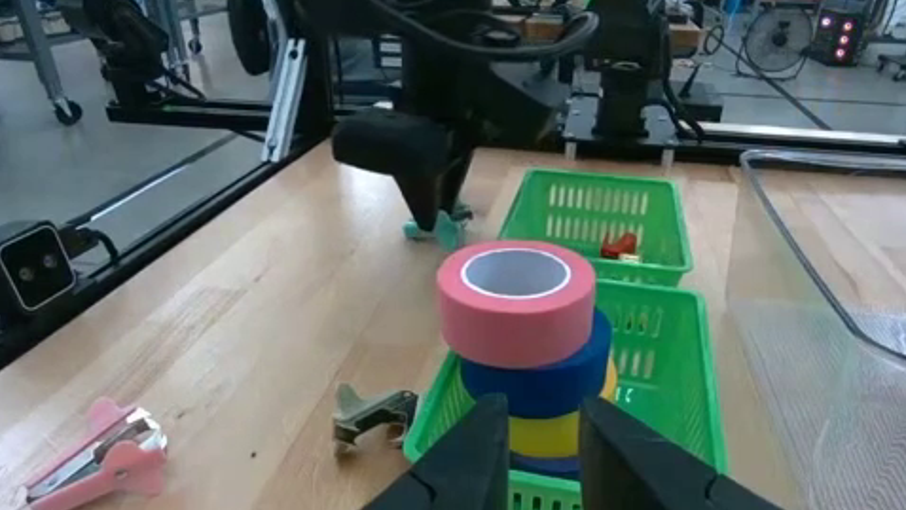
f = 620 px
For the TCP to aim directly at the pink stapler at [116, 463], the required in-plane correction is 6.6 inches left and 3.6 inches down.
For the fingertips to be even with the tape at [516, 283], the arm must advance 5.1 inches.
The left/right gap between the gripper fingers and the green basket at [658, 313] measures 3.1 inches right.
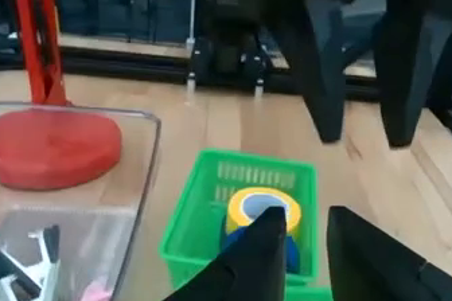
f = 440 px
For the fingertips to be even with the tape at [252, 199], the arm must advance 9.7 inches.
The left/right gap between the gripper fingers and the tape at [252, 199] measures 0.8 inches left.
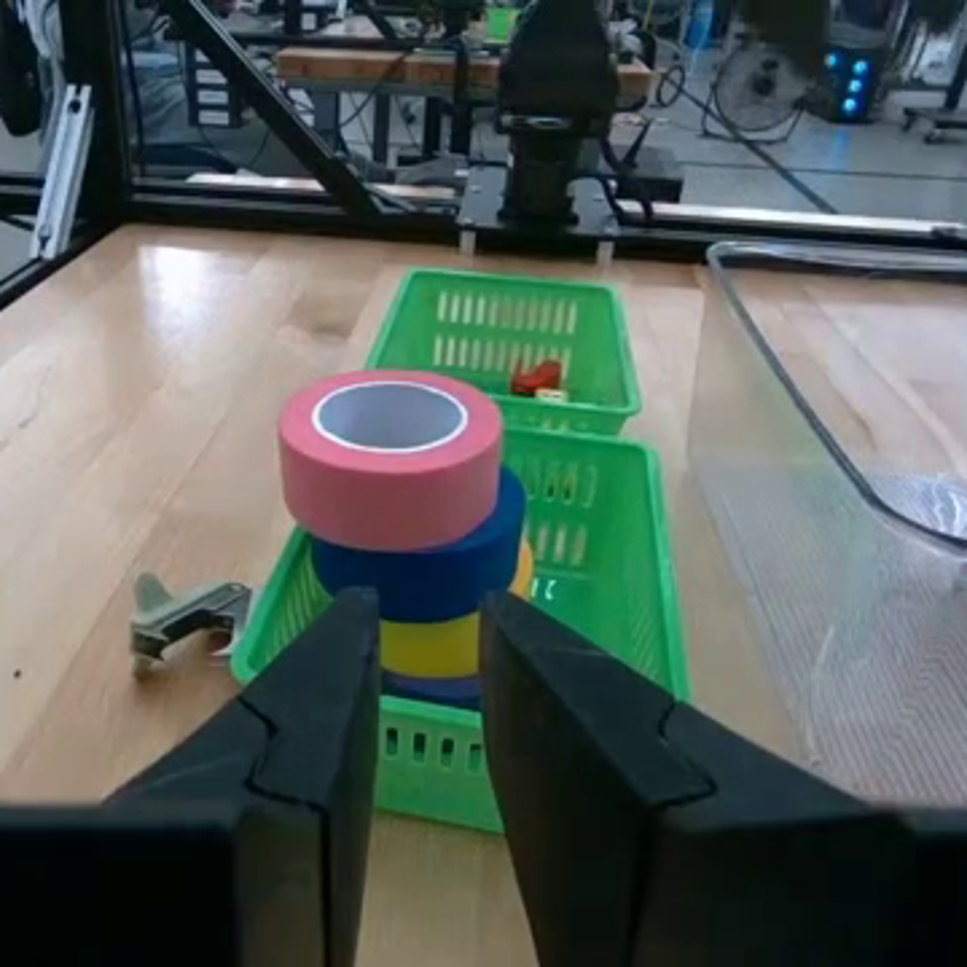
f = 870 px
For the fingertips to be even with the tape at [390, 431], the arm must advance 5.3 inches.
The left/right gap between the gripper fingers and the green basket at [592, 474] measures 3.1 inches right.
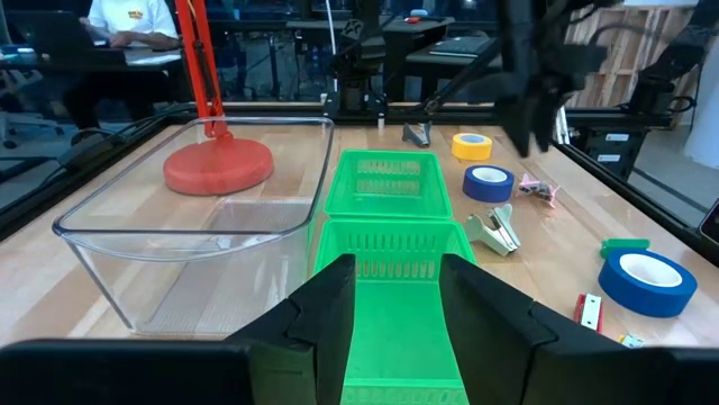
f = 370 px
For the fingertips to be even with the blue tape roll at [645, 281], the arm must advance 6.7 inches.
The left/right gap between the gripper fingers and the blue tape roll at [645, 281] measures 9.0 inches right.
